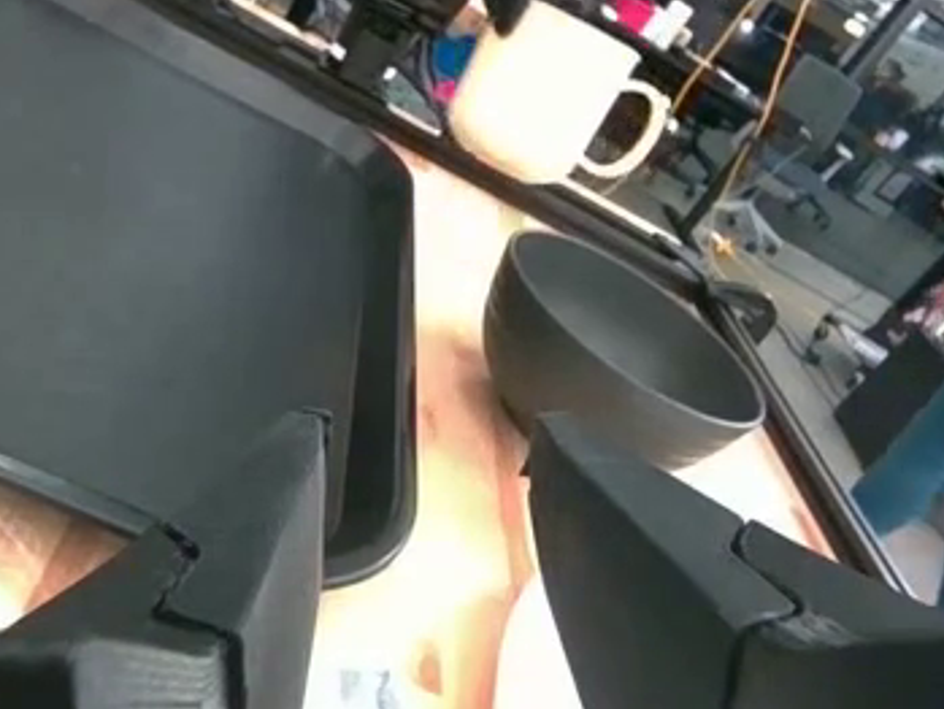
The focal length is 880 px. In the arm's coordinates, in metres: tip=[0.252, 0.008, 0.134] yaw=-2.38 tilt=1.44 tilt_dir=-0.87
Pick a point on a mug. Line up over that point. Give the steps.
Mug: at (550, 90)
Where the gripper would land: below the image
Error right in the image ≈ 0.111 m
Error up in the image ≈ 0.405 m
Image right, in the arm's axes = (cos(yaw), sin(yaw)) = (cos(-2.38), sin(-2.38)) = (-0.724, -0.690)
Image up, in the arm's axes = (-sin(yaw), cos(yaw)) = (0.690, -0.724)
Move = error right · image right + error up · image up = 0.111 · (-0.724, -0.690) + 0.405 · (0.690, -0.724) = (0.199, -0.370) m
Target = tip + move = (0.252, 0.008) + (0.199, -0.370) = (0.451, -0.362) m
Length of the move = √(0.199² + (-0.370)²) = 0.420 m
Already lined up (within 0.02 m)? 0.420 ≥ 0.02, so no
